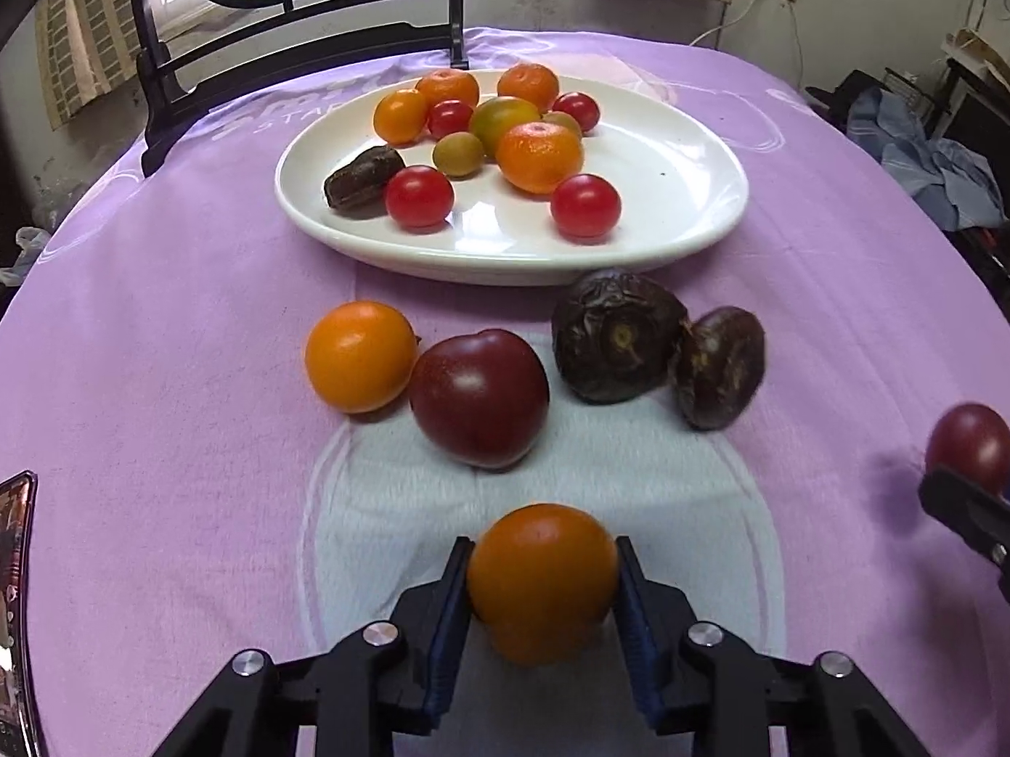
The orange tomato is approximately 1.4 in in width.
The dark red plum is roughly 1.5 in across.
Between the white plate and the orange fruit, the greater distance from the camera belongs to the white plate.
